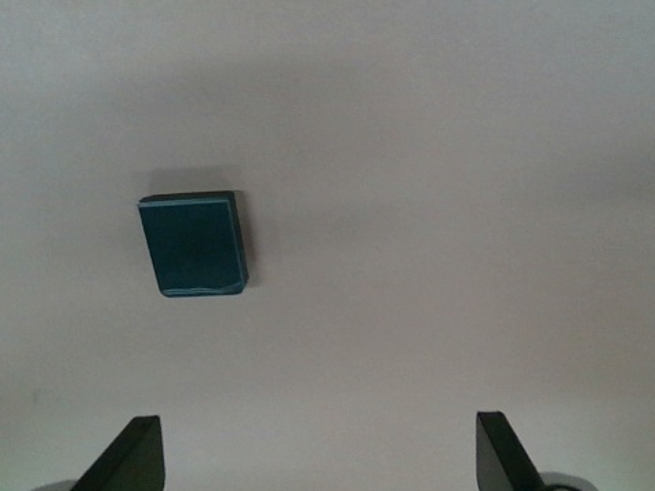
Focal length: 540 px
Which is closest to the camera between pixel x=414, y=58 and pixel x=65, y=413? pixel x=414, y=58
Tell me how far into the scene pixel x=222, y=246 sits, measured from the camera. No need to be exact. about 41cm
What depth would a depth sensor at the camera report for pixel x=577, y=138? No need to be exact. about 36cm
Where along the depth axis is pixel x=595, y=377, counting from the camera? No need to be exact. about 45cm
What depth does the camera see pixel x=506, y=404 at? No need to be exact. about 47cm
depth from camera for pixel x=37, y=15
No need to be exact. about 37cm
